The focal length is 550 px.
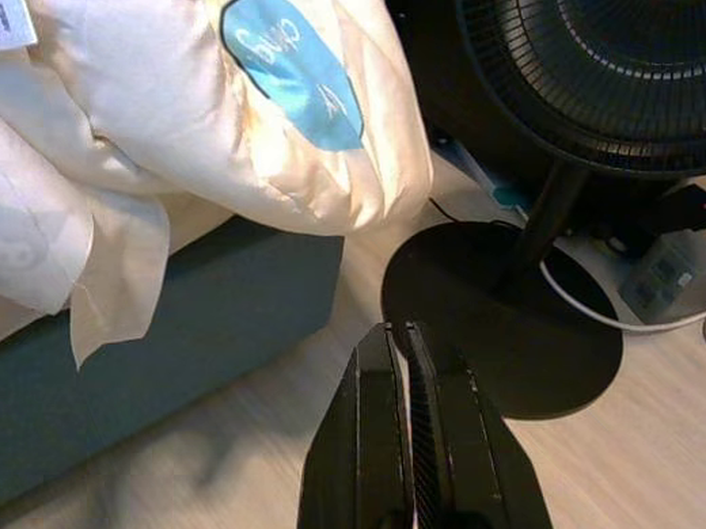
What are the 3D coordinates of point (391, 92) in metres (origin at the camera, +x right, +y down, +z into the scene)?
(0.023, -0.101, 0.323)

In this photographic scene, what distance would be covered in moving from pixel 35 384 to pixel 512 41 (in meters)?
0.459

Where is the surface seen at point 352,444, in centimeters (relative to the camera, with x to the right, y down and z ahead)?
(0.0, 2.5, 7.5)

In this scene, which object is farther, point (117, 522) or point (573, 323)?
point (573, 323)

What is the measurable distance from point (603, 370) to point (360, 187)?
569 millimetres

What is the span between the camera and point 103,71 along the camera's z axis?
18.3 centimetres

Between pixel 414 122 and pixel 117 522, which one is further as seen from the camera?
pixel 117 522

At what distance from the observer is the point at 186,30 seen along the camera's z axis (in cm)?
19.4

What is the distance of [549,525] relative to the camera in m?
0.067

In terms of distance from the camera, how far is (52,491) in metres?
0.545

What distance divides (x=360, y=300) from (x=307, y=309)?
20.1cm

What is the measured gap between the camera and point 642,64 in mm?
454

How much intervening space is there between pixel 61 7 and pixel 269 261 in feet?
0.971

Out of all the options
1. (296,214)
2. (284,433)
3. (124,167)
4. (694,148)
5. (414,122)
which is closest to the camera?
(124,167)

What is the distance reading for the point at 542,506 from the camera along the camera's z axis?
2.70 inches

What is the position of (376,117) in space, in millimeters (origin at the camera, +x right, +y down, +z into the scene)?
(13, -82, 307)

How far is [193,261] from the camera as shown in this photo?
0.398 metres

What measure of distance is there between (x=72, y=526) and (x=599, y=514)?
549 mm

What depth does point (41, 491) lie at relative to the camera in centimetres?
54.3

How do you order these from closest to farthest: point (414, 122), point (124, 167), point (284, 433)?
point (124, 167) < point (414, 122) < point (284, 433)

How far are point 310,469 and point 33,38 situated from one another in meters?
0.164

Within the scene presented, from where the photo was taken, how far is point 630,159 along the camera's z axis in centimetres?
46.9

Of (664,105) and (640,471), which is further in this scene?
(640,471)
